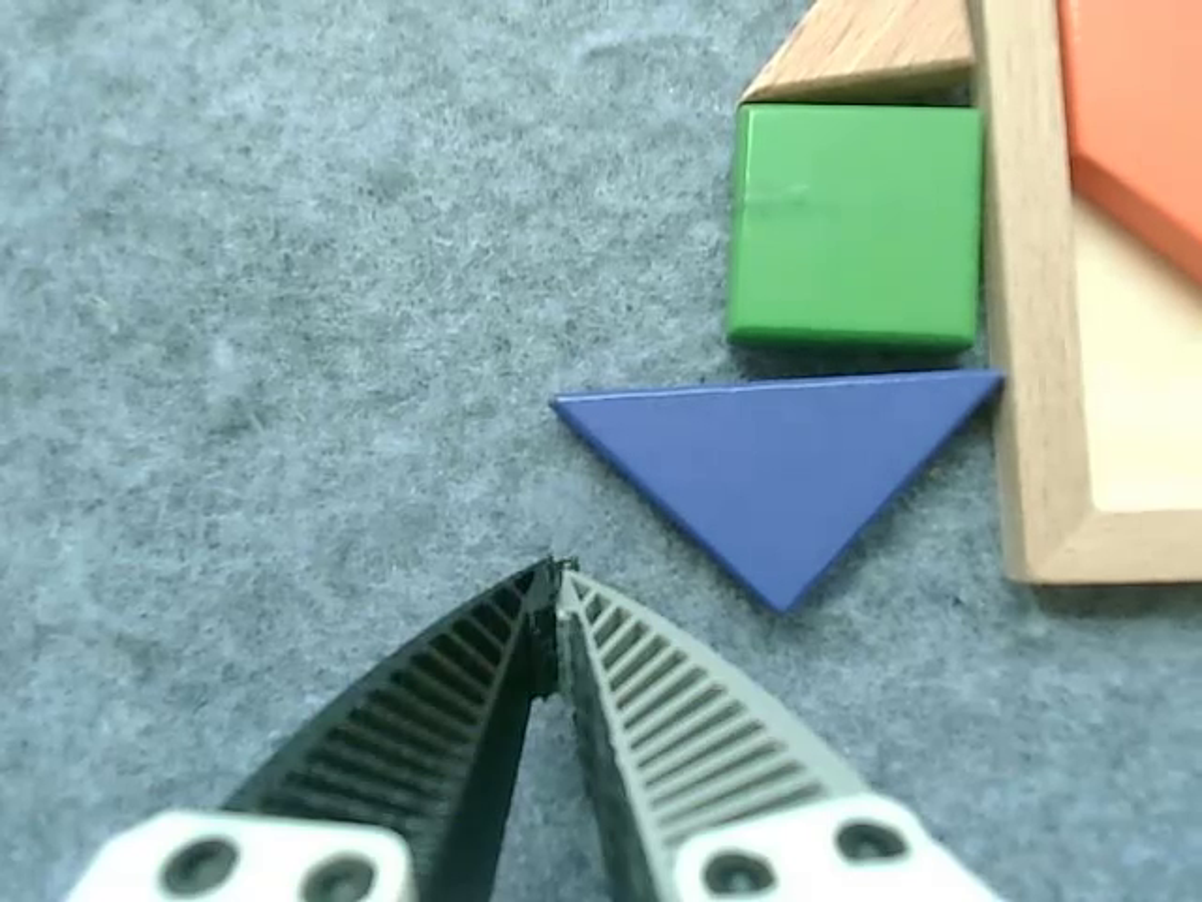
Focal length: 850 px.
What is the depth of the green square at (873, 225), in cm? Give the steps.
True size ≈ 3.3 cm
Opposite edges: (735, 220), (979, 229)
Apparent size = √((979 - 735)² + (229 - 220)²) = 244 px
Distance from the camera = focal length × true size / apparent size = 850 × 3.3 / 244 = 11.5 cm
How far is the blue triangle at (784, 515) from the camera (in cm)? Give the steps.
True size ≈ 3.1 cm
Opposite edges: (776, 383), (790, 608)
Apparent size = √((790 - 776)² + (608 - 383)²) = 225 px
Distance from the camera = focal length × true size / apparent size = 850 × 3.1 / 225 = 11.7 cm
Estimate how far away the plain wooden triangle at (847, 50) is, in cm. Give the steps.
True size ≈ 2.6 cm
Opposite edges: (778, 50), (971, 50)
Apparent size = 971 - 778 = 193 px
Distance from the camera = focal length × true size / apparent size = 850 × 2.6 / 193 = 11.5 cm
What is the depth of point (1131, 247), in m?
0.12
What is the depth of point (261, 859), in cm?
7.0
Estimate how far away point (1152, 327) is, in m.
0.12
